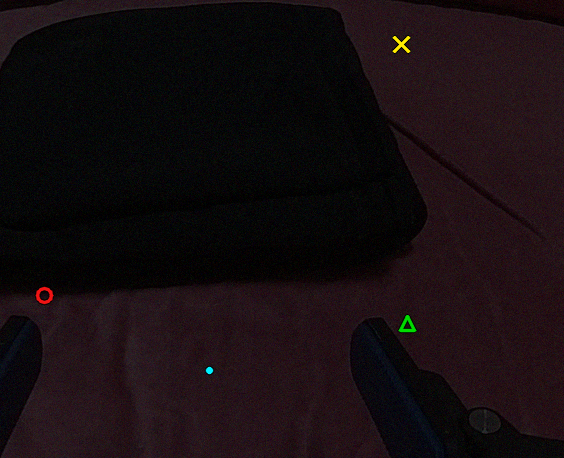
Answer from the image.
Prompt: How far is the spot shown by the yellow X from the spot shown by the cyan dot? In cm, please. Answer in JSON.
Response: {"answer_cm": 43.2}

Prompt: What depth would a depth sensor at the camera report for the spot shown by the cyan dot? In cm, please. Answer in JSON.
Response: {"answer_cm": 22.5}

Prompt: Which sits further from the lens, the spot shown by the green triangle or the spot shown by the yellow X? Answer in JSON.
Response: {"answer": "spot shown by the yellow X"}

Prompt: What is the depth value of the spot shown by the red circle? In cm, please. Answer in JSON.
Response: {"answer_cm": 24.6}

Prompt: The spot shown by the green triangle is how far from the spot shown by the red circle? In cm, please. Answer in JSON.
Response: {"answer_cm": 20.5}

